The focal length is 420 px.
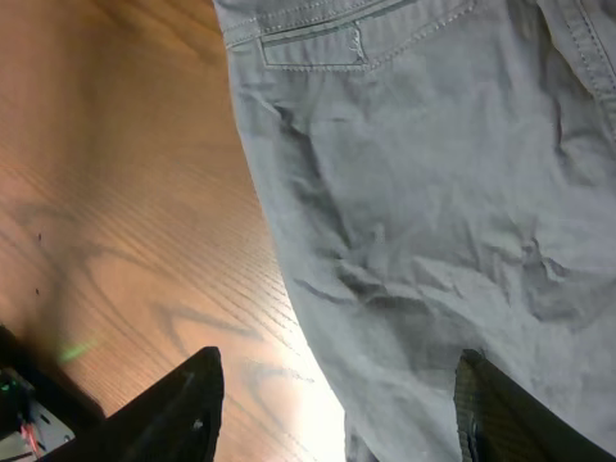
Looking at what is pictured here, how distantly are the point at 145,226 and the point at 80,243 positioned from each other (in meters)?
0.091

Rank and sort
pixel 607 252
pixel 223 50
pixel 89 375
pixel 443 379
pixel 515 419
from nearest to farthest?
pixel 515 419
pixel 607 252
pixel 443 379
pixel 223 50
pixel 89 375

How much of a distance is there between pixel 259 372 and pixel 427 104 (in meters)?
0.242

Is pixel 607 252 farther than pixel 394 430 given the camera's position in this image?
No

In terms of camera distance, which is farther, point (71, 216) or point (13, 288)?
point (13, 288)

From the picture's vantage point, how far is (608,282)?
21.6 centimetres

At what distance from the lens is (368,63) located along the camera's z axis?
251 millimetres

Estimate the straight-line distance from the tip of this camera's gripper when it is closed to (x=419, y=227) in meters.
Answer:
0.179

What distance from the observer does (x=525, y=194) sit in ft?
0.736

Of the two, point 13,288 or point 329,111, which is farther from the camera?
point 13,288

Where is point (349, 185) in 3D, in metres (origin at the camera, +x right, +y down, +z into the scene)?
(0.028, -0.030, 0.275)

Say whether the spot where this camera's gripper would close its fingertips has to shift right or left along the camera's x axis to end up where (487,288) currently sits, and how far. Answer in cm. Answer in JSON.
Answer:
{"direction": "right", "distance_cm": 10.1}

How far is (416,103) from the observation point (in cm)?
24.4

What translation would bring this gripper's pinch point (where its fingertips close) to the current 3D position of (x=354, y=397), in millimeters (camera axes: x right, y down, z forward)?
(27, 86, 204)

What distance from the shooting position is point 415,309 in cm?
27.1

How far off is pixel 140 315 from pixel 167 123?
17.8 centimetres

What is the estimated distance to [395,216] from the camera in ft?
0.867

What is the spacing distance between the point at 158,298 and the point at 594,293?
334 mm

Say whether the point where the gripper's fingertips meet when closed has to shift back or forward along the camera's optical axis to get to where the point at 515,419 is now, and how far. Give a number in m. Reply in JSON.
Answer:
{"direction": "back", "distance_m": 0.032}

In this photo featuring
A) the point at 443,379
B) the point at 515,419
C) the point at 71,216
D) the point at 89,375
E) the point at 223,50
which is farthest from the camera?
the point at 89,375

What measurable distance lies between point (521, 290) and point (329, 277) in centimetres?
12.4

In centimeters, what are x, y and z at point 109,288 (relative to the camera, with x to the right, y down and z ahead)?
(-18.6, 5.4, 40.7)

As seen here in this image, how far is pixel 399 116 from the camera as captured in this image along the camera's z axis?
0.819 feet

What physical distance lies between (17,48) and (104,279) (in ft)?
0.733

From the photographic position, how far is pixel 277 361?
33.2cm

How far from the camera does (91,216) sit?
0.397 m

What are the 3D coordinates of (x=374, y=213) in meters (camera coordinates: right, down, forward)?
(0.044, -0.011, 0.271)
